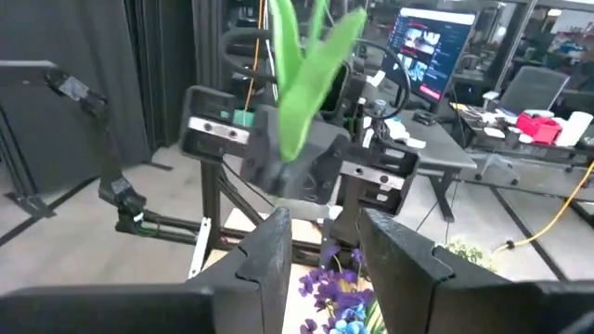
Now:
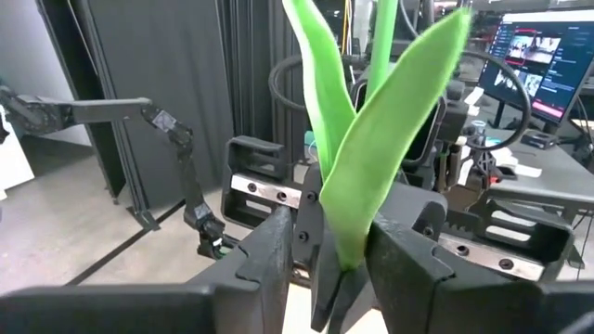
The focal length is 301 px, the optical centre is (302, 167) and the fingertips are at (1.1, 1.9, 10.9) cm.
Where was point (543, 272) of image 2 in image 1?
[404, 183]
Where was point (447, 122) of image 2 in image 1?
[352, 86]
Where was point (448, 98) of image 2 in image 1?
[354, 69]
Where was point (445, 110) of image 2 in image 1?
[351, 77]
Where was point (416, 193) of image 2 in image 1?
[329, 128]
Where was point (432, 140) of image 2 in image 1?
[343, 98]
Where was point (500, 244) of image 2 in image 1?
[382, 169]
